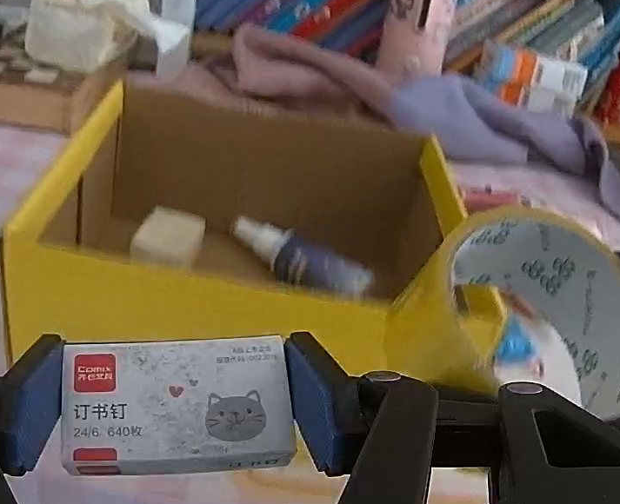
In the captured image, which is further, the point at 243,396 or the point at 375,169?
the point at 375,169

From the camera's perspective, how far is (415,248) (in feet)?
1.531

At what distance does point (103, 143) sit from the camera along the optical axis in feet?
1.367

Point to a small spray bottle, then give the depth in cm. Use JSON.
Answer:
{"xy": [301, 259], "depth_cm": 46.5}

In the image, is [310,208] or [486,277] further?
[310,208]

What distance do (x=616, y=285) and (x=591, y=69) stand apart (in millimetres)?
775

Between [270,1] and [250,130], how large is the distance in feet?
1.432

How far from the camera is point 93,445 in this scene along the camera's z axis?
129mm

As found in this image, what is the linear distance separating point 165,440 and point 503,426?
7.3 centimetres

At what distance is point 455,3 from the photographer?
2.506 feet

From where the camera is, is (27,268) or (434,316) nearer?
(434,316)

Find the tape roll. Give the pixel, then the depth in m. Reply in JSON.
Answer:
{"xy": [548, 306], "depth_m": 0.238}

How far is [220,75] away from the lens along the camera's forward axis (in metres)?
0.724

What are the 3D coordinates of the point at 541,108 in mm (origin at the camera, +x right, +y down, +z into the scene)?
(325, -188, 842)

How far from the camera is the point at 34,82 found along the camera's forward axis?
1.943 feet

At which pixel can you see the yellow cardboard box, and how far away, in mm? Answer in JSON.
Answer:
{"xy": [179, 301], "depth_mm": 285}

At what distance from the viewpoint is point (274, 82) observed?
2.321 ft

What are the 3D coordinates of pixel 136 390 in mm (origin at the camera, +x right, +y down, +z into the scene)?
(-37, 31, 138)

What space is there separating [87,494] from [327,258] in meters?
0.235

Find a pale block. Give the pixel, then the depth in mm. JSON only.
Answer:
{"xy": [168, 237], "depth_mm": 451}

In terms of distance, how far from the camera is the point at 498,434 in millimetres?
94
